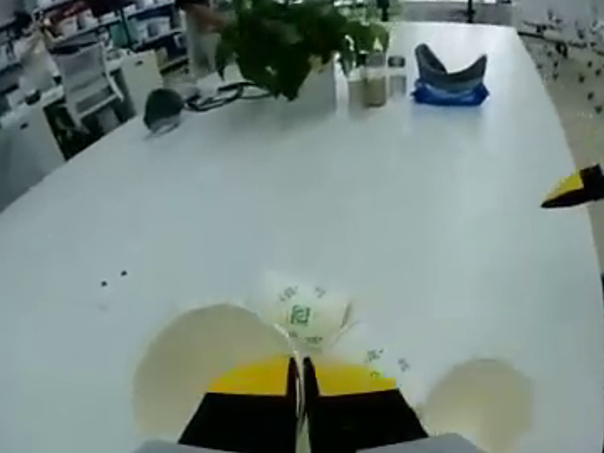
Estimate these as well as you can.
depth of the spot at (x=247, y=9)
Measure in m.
0.659 m or so.
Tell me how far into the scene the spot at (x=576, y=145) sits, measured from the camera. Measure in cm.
Estimated at 183.9 cm.
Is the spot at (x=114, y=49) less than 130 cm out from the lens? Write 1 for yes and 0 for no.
0
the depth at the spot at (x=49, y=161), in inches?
Its depth is about 84.2 in.
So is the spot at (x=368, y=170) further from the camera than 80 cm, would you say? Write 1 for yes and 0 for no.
0
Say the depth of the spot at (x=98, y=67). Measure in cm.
Maybe 234.9 cm.
